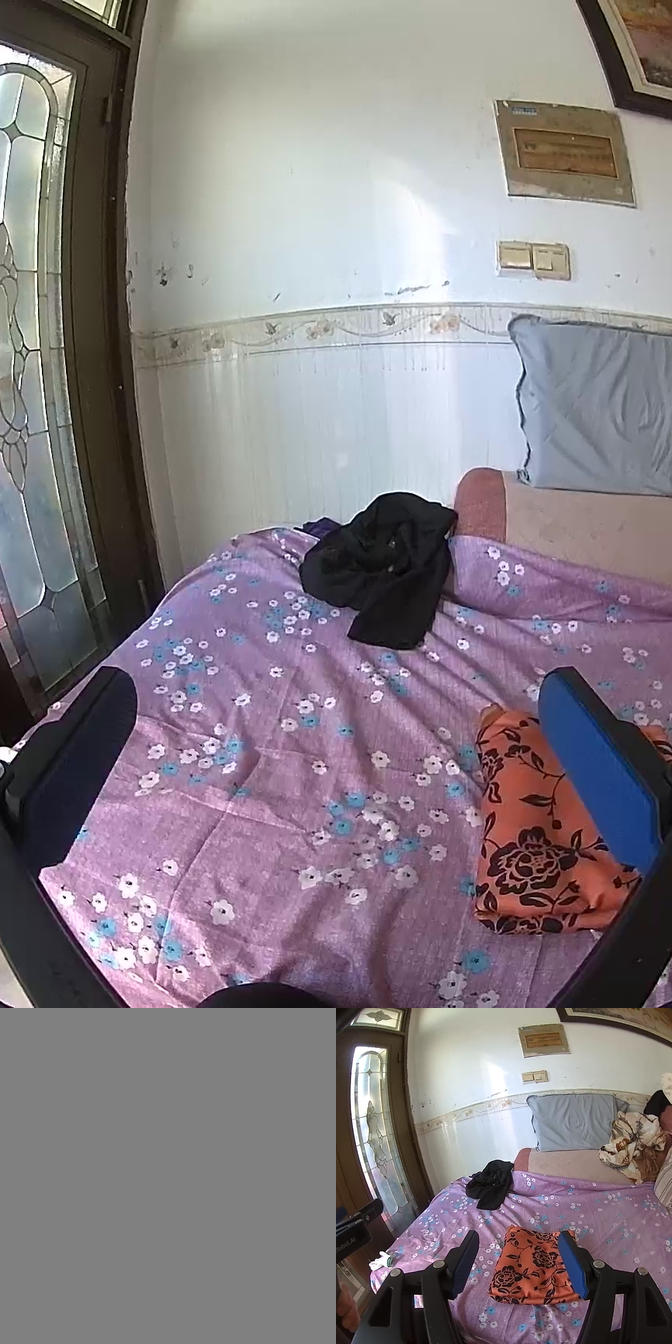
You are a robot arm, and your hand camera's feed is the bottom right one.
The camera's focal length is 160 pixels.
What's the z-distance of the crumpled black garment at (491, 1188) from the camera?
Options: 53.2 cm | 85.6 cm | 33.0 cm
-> 85.6 cm
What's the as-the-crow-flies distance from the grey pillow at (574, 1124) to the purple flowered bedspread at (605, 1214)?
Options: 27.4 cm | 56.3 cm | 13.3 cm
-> 56.3 cm
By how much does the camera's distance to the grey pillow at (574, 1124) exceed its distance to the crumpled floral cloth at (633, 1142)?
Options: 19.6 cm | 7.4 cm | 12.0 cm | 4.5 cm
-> 19.6 cm
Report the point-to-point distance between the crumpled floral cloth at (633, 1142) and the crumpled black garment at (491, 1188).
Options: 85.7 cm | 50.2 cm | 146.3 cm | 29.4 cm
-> 85.7 cm
